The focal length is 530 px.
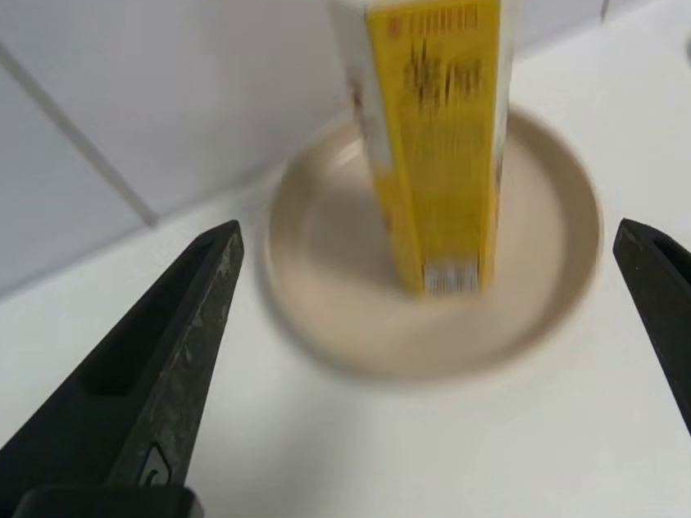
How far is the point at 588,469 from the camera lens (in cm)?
28.4

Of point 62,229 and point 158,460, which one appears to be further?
point 62,229

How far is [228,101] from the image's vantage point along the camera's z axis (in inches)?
13.58

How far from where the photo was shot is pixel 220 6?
0.953 feet

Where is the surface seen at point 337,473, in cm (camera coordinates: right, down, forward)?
(-0.4, 12.2, 30.7)

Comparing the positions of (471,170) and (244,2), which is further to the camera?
(244,2)

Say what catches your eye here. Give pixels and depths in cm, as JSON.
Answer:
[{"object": "plate", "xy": [557, 221], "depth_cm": 34.4}, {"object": "carton", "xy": [434, 138], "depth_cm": 20.6}]

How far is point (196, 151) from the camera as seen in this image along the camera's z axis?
369 millimetres

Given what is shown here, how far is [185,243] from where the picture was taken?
400 mm

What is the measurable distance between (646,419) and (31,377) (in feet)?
1.281

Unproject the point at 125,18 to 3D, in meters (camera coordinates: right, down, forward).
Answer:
(-0.113, -0.124, 0.276)

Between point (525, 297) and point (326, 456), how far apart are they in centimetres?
15.4

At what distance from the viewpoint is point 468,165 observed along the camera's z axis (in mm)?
222

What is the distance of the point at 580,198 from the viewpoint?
0.333m

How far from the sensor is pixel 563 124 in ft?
1.229

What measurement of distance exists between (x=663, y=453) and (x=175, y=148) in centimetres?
35.0

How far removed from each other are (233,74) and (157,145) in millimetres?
69

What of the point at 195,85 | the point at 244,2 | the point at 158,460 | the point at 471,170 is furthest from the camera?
the point at 195,85
